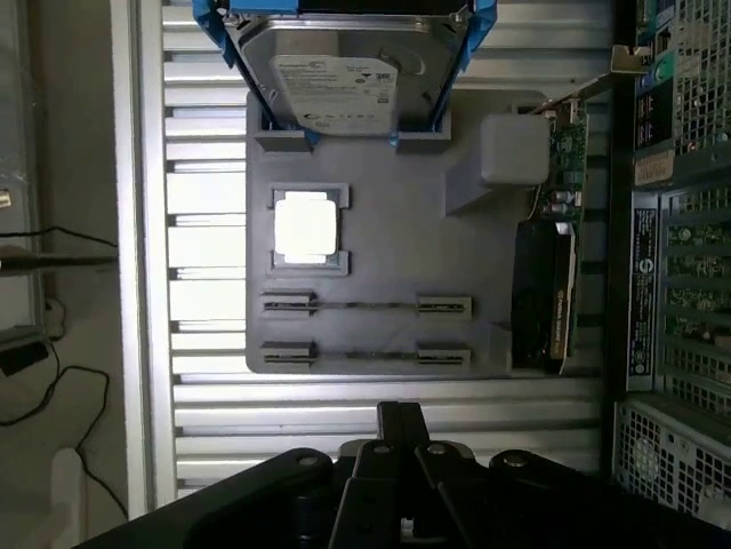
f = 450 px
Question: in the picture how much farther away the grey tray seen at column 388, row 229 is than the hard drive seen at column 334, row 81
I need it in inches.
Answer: 4in

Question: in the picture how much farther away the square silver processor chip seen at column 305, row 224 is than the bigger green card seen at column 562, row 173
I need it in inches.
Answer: 2in

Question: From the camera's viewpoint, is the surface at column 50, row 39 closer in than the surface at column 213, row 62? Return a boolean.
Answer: false

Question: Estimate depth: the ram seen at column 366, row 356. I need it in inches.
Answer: 13in

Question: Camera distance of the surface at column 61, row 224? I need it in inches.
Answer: 44in

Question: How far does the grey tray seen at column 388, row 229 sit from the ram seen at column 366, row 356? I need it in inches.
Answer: 4in

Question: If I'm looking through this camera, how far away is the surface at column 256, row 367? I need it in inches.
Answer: 13in

